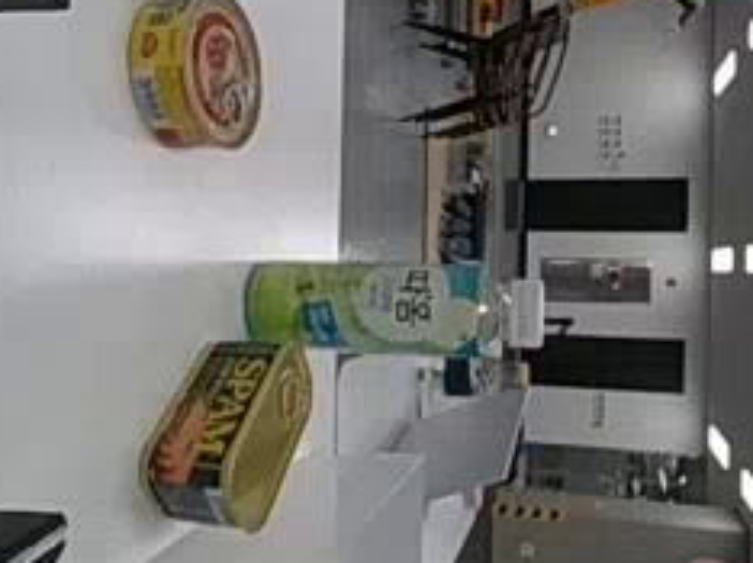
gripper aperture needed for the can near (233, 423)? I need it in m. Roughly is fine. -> 0.07 metres
